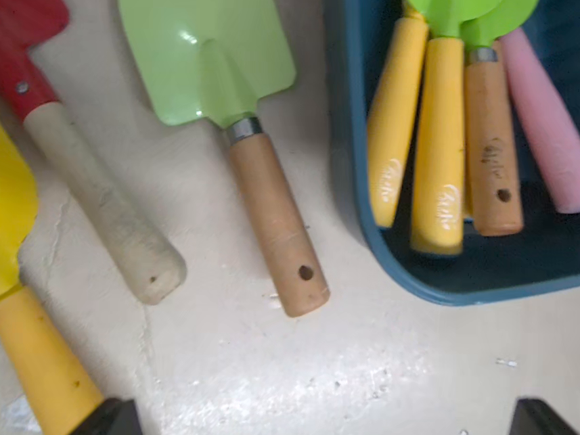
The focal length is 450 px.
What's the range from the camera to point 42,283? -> 21 cm.
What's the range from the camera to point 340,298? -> 25 cm.
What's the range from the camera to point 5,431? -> 22 cm.
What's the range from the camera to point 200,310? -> 23 cm.
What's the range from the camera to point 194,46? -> 22 cm.
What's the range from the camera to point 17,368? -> 20 cm.
